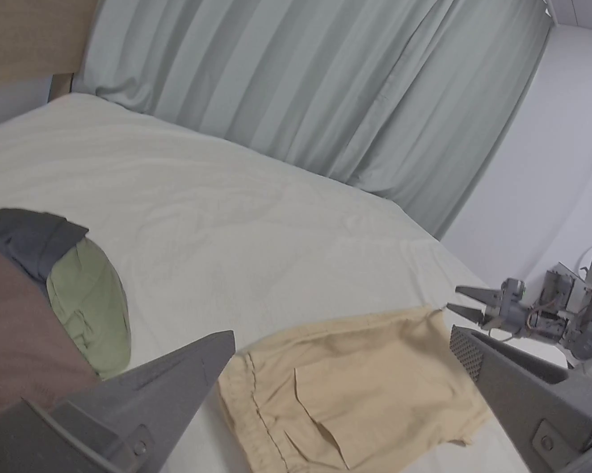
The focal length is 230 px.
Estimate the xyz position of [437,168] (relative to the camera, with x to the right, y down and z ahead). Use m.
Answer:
(1.056, -0.510, 1.487)

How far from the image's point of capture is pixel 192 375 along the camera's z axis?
7.3 centimetres

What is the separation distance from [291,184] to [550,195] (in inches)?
85.41

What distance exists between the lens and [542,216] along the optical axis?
4.217 ft

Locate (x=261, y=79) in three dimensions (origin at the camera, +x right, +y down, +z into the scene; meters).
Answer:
(-0.182, -0.708, 0.926)

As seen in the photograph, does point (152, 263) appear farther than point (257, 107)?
No

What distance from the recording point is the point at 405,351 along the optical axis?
0.357m

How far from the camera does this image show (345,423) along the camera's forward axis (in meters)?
0.203

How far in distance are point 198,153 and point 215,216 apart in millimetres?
386

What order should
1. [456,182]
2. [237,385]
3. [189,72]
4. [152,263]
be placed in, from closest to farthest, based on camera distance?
1. [237,385]
2. [152,263]
3. [189,72]
4. [456,182]

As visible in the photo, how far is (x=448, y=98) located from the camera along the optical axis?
3.764 ft

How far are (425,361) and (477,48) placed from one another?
6.059 feet

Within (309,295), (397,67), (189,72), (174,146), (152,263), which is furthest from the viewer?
(397,67)

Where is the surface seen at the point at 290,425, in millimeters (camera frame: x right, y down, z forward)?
(-12, 172, 180)

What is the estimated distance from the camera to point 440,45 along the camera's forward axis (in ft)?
2.986

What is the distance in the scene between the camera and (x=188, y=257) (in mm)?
354

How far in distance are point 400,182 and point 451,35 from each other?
3.393 feet

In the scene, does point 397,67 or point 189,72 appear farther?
point 397,67

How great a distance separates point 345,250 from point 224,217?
1.033ft

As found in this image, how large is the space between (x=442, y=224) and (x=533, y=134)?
1219 mm

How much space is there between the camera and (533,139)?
4.067 ft

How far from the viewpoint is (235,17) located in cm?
72.0

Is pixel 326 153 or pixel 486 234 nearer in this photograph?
pixel 326 153
